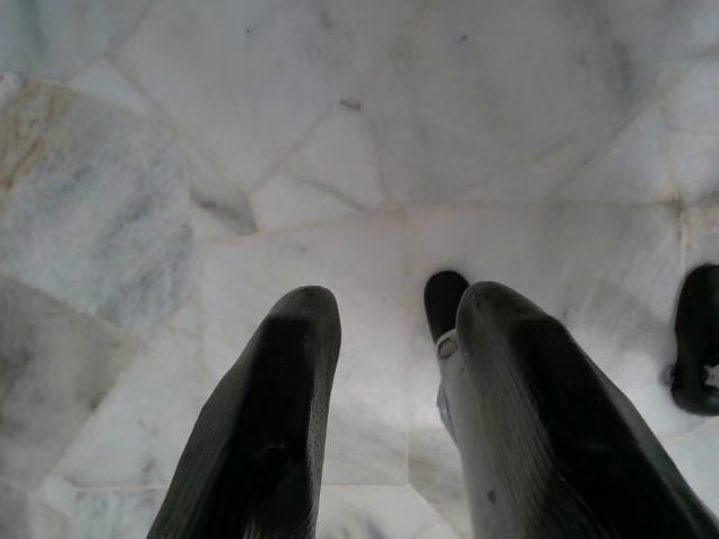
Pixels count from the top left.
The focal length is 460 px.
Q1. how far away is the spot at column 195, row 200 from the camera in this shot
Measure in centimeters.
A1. 69.8

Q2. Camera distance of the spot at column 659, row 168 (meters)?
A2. 0.612

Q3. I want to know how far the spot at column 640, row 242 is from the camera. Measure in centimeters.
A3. 61.7

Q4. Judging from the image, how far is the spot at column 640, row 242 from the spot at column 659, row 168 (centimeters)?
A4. 10.2

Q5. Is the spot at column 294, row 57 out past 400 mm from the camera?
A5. Yes.

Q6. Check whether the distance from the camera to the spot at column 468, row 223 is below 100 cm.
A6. Yes.

